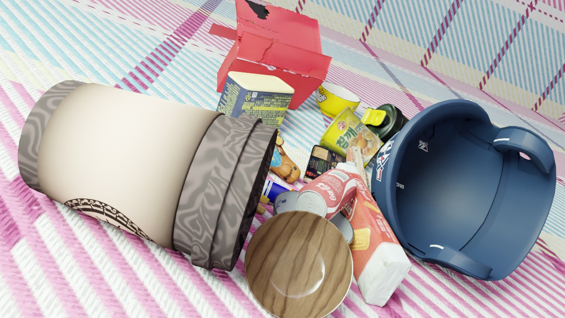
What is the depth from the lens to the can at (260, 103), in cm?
77.2
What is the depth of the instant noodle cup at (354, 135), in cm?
84.5
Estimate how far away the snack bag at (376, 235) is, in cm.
57.2
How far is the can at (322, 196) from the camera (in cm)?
53.4
